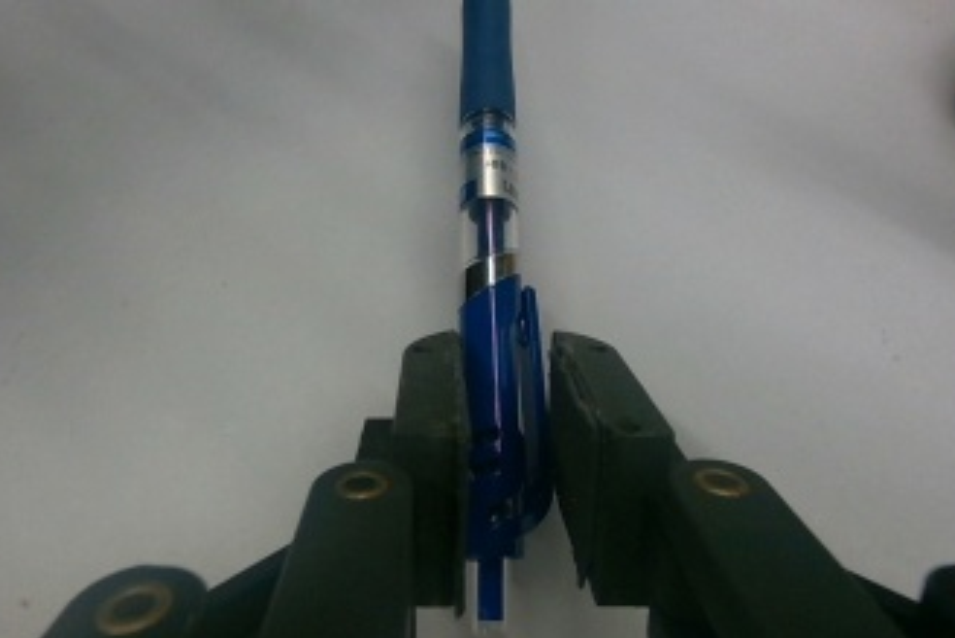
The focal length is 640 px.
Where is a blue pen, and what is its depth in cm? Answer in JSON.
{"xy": [499, 330], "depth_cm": 9.3}
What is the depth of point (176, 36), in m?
0.170
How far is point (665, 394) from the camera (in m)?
0.120
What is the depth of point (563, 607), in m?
0.105
